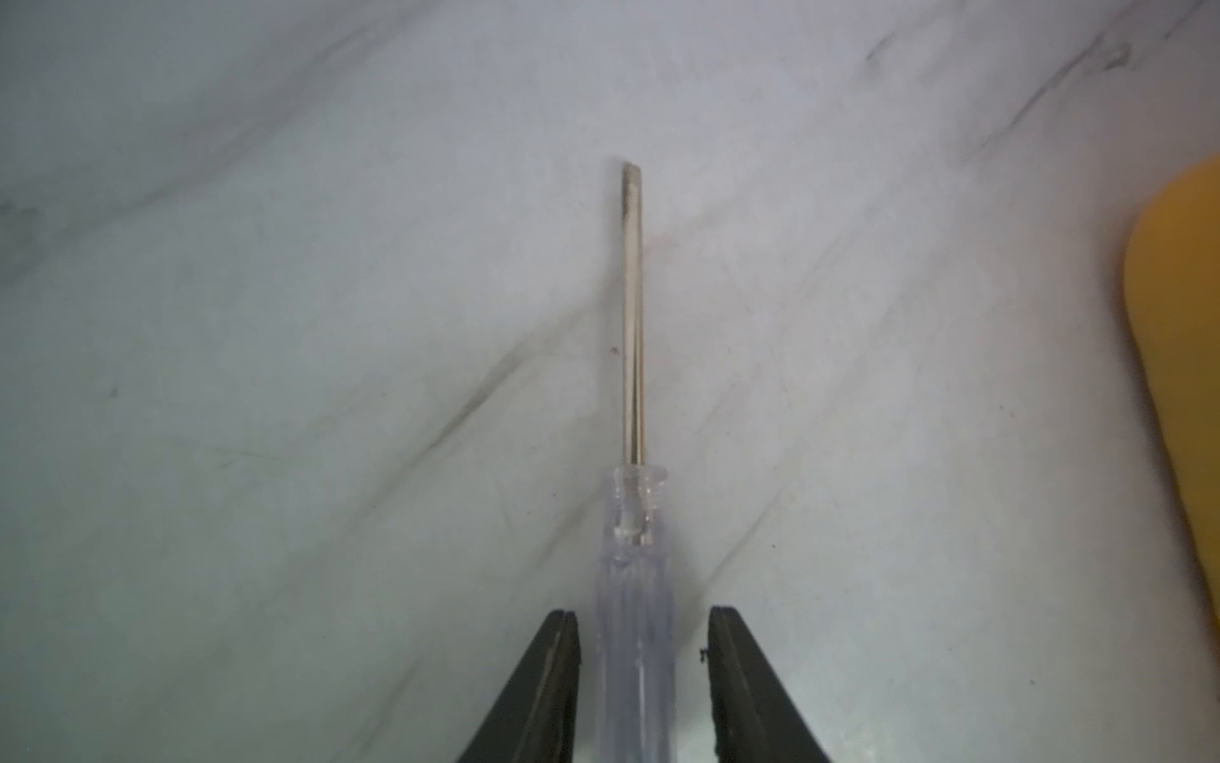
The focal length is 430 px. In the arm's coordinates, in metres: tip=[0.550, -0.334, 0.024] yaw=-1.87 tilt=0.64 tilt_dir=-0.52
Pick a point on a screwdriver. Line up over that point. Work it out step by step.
Screwdriver: pixel (633, 658)
Going straight down, the gripper lands at: (627, 624)
Gap right in the image ≈ 0.000 m
Gap up in the image ≈ -0.003 m
Image right, in the arm's axes = (cos(yaw), sin(yaw)) = (cos(-1.87), sin(-1.87)) = (-0.295, -0.956)
Image up, in the arm's axes = (-sin(yaw), cos(yaw)) = (0.956, -0.295)
Move = gap right × image right + gap up × image up = 0.000 × (-0.295, -0.956) + (-0.003) × (0.956, -0.295) = (-0.003, 0.001) m
Target = tip + move = (0.550, -0.334) + (-0.003, 0.001) = (0.547, -0.333) m
Length of the move = √((-0.003)² + 0.001²) = 0.003 m
Already lined up (within 0.02 m)? 0.003 < 0.02, so yes
